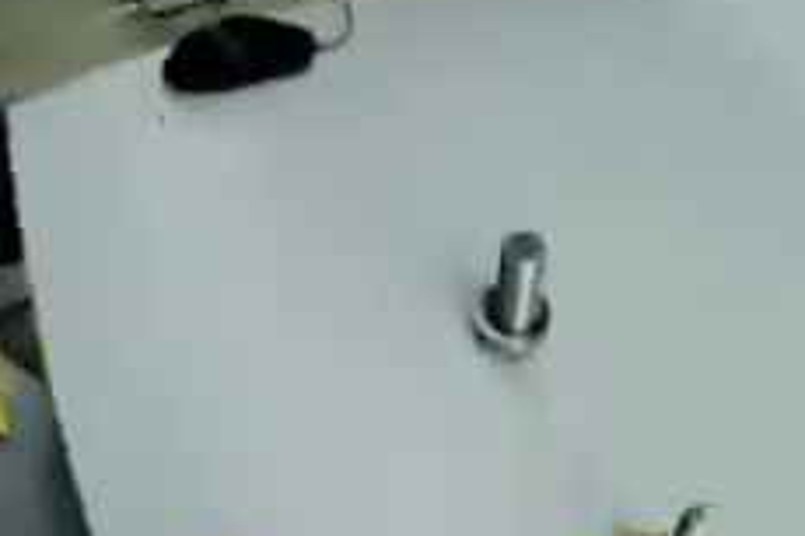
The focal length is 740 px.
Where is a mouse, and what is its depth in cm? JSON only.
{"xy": [243, 50], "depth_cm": 50.9}
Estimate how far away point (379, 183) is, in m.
0.44
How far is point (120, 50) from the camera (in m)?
2.02
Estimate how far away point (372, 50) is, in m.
0.54
